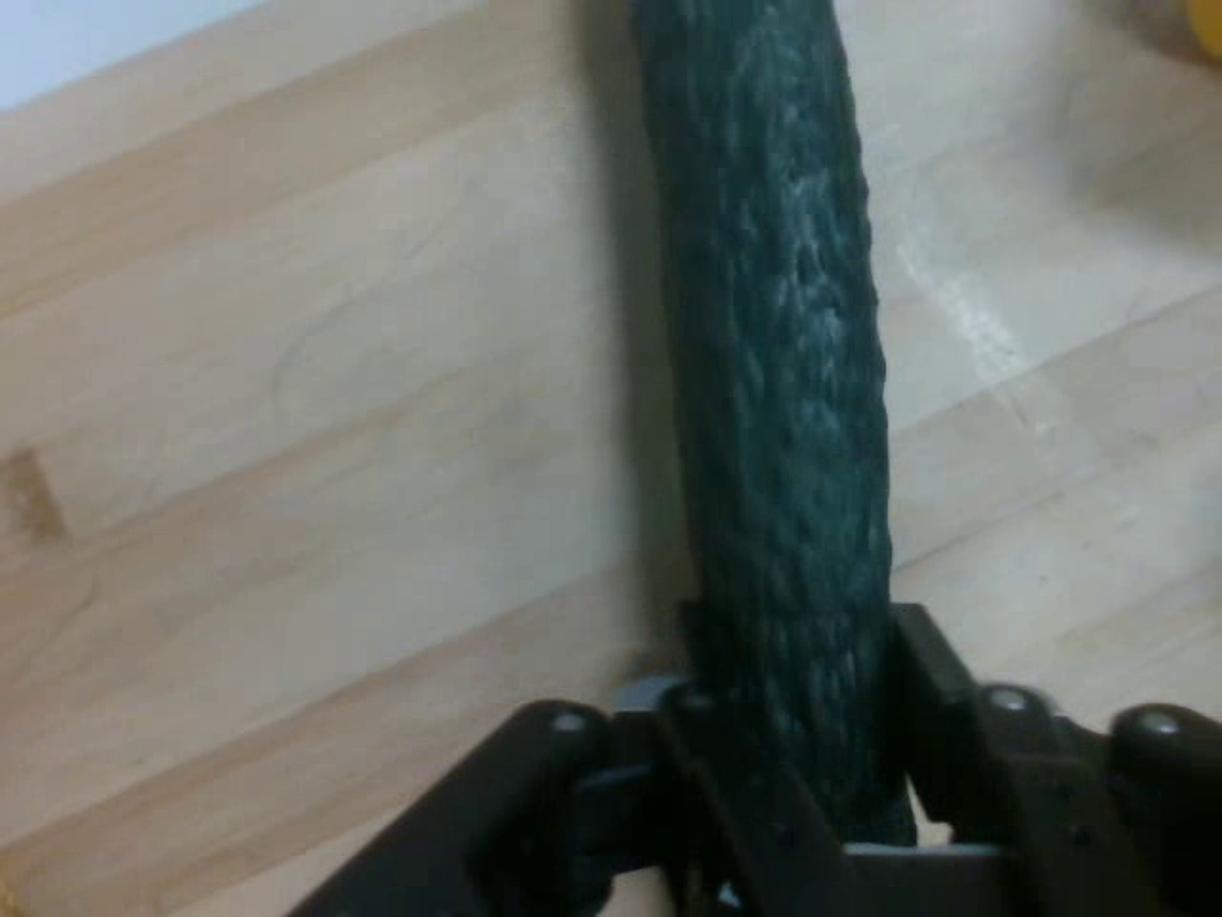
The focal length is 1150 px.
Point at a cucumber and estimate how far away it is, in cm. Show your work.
Location: (774, 381)
Endpoints: (678, 431), (885, 410)
Size in pixels = sqrt((885 - 678)^2 + (431 - 410)^2) = 208 px
Real size: about 3.1 cm
Depth = focal length * real size / size in pixels = 1150 * 3.1 / 208 = 17.1 cm
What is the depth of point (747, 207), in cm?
16.8
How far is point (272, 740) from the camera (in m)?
0.22
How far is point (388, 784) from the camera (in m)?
0.21
